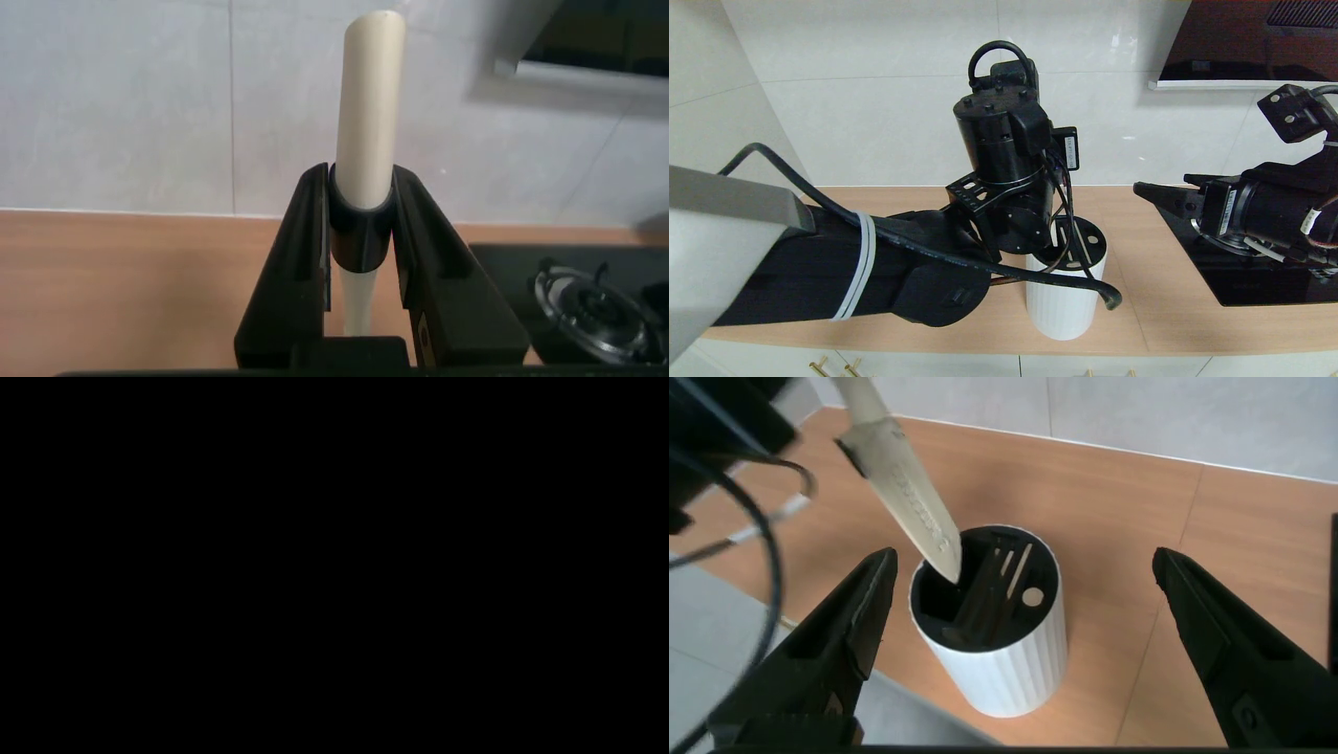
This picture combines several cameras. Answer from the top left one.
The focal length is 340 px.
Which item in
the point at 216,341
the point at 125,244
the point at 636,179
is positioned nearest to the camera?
the point at 216,341

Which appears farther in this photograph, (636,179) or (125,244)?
(636,179)

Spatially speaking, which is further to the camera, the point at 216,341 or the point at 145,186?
the point at 145,186

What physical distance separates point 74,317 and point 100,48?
0.395m

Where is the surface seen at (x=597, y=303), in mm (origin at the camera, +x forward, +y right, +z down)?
(647, 514, 213)

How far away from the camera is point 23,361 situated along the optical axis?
406mm

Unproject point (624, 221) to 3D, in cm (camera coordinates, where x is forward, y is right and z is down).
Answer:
(94.3, 82.6, 7.7)

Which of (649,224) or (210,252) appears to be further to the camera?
(649,224)

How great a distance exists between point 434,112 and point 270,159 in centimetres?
33.2

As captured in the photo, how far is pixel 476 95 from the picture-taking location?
25.43 inches

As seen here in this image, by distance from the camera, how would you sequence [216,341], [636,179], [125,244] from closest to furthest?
[216,341]
[125,244]
[636,179]

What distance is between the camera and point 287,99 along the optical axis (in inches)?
23.83

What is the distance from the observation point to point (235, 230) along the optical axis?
2.170 ft

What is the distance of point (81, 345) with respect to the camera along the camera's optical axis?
431mm

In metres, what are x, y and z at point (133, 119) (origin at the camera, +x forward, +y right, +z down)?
(0.591, -0.347, -0.131)

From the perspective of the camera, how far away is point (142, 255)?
56.8 cm

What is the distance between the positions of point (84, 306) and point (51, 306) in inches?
1.62

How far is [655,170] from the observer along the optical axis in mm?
841

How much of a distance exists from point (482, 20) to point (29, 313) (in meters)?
0.809

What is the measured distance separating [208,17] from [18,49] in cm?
28.9

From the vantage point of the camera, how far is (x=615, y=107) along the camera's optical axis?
28.03 inches

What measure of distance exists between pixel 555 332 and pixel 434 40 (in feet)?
1.807

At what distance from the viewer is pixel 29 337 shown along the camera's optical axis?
1.405ft
